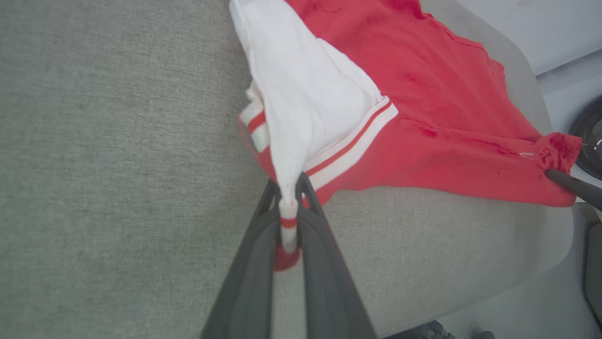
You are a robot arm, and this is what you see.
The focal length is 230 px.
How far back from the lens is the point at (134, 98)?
14.0 centimetres

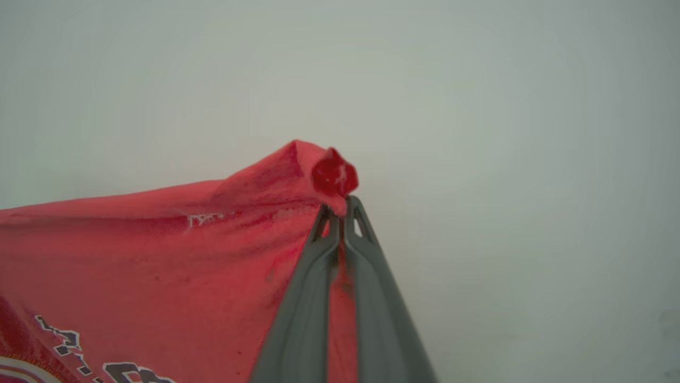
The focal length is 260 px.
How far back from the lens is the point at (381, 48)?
22.1 centimetres

